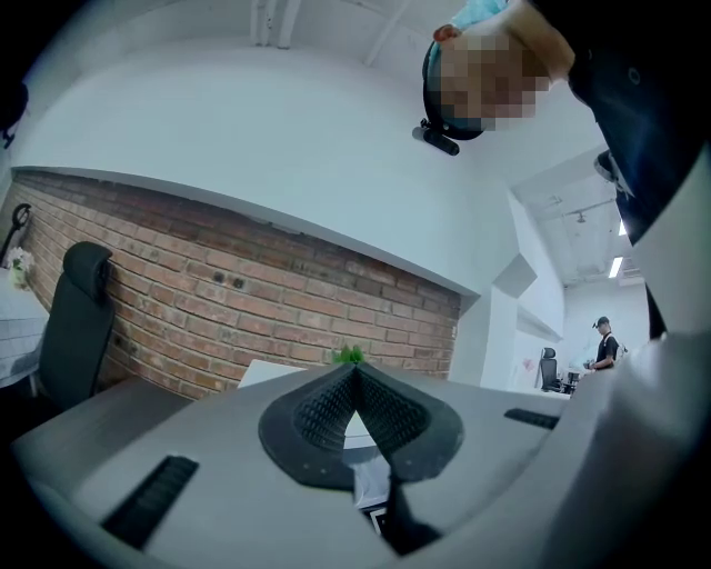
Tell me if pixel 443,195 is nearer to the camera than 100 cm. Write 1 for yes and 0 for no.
1
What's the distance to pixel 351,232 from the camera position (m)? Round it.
Its depth is about 0.52 m.
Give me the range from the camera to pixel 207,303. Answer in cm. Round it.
I'd estimate 44 cm.
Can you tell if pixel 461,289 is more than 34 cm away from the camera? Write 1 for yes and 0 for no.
1
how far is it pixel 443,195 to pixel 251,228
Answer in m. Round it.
approx 0.89 m
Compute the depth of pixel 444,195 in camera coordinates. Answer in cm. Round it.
I'd estimate 76 cm.
